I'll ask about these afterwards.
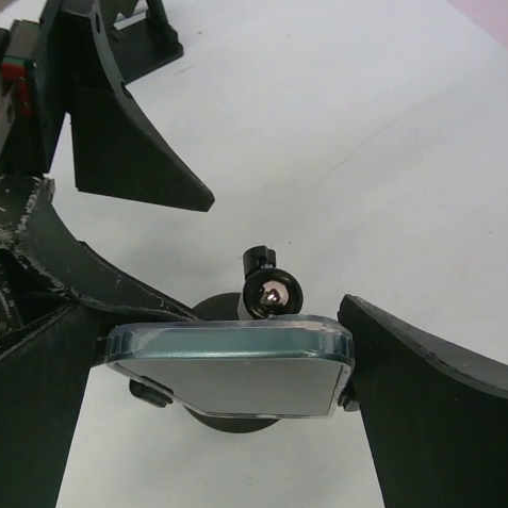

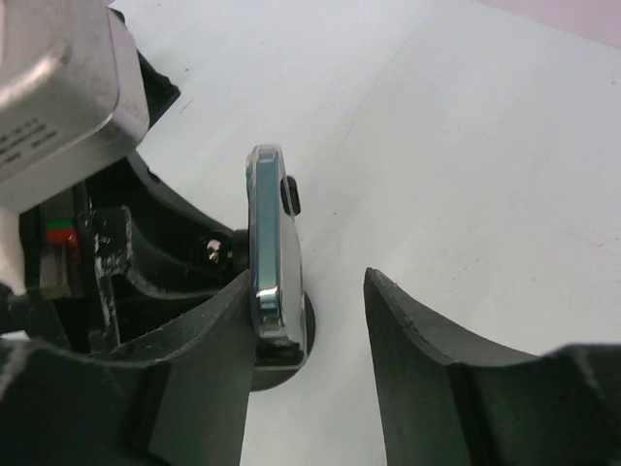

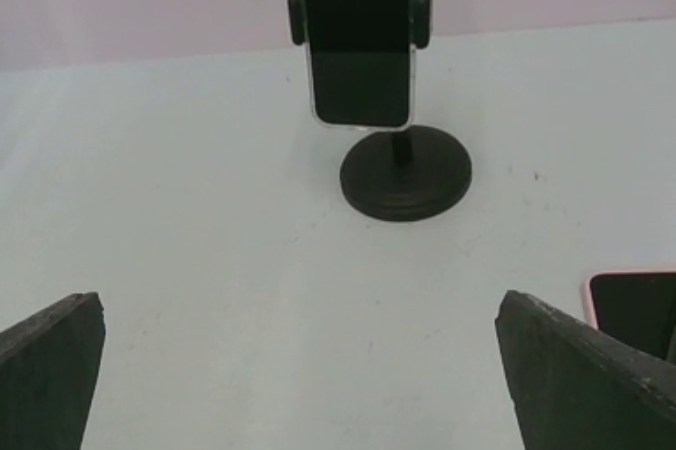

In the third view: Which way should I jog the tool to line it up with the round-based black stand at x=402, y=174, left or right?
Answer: Right.
